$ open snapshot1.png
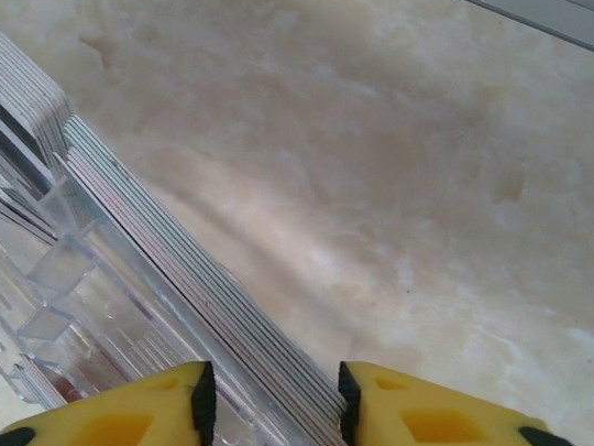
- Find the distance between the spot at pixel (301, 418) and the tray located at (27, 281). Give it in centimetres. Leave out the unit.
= 17.9
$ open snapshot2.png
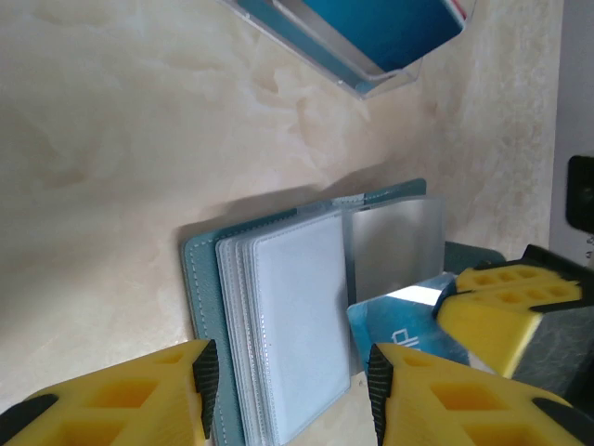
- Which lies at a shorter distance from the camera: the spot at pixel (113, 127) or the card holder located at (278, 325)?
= spot at pixel (113, 127)
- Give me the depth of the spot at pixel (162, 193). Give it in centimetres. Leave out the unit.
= 12.7
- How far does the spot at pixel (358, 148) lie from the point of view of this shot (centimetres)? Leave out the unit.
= 20.2
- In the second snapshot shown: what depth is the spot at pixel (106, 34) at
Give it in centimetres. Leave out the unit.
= 11.0
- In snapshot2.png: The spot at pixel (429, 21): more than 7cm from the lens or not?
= Yes
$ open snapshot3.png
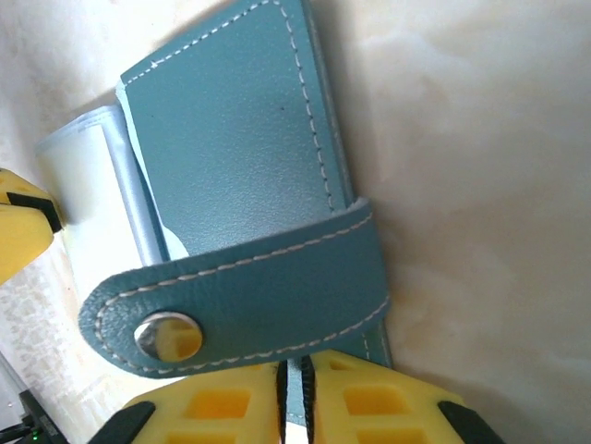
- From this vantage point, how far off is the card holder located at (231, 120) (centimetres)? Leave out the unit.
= 7.6
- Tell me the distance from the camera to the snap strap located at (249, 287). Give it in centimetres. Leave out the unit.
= 5.7
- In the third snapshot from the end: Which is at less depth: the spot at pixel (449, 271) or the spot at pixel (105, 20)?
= spot at pixel (449, 271)
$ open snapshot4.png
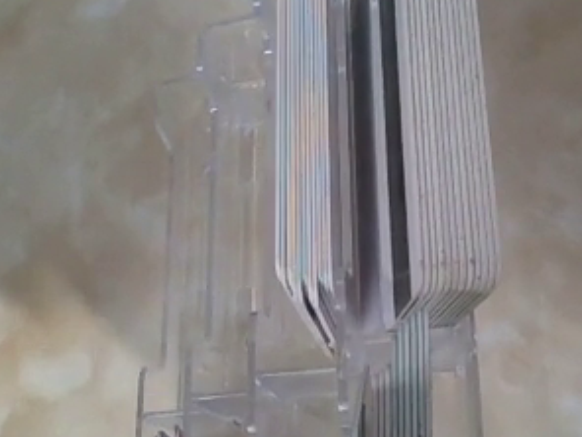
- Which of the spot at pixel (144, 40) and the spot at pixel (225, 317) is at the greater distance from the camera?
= spot at pixel (144, 40)
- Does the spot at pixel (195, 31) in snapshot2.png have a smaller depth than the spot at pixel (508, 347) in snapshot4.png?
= Yes
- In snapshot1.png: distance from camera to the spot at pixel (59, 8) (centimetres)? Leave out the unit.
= 24.1
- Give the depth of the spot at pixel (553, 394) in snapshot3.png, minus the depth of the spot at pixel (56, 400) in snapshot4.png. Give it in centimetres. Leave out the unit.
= -19.3
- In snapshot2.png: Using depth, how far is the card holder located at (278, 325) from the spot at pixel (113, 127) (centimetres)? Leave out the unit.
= 9.5
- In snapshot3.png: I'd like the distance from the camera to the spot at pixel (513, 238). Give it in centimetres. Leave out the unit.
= 5.8
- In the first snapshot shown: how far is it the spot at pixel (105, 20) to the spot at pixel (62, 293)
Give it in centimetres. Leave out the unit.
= 15.3
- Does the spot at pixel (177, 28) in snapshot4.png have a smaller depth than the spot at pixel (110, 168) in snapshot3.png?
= No
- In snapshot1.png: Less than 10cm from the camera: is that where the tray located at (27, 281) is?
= No
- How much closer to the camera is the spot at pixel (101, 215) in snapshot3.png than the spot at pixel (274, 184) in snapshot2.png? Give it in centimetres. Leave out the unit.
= 3.5
